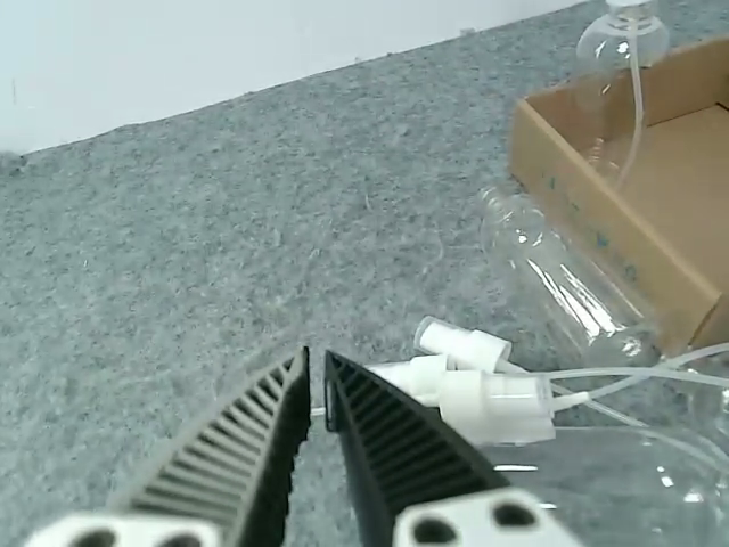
Q1. Give the depth of pixel (81,310) relative to the camera.
A) 346 mm
B) 142 mm
C) 222 mm
A1. A) 346 mm

Q2. Give the depth of pixel (622,255) relative to the camera.
A) 477 mm
B) 157 mm
C) 273 mm
A2. C) 273 mm

Q3. Give the depth of pixel (521,204) relative to the camera.
A) 236 mm
B) 349 mm
A3. B) 349 mm

Q4. Give the depth of pixel (440,131) relative to the camera.
A) 49 mm
B) 205 mm
C) 418 mm
D) 100 mm
A4. C) 418 mm

Q5. Give the depth of pixel (284,212) relative to the camera.
A) 999 mm
B) 380 mm
C) 616 mm
D) 1620 mm
A5. B) 380 mm

Q6. Give the depth of pixel (624,235) relative to the camera.
A) 1204 mm
B) 568 mm
C) 268 mm
D) 2553 mm
A6. C) 268 mm

Q7. More than 700 mm between the camera and pixel (568,178)?
A) Yes
B) No
A7. B) No

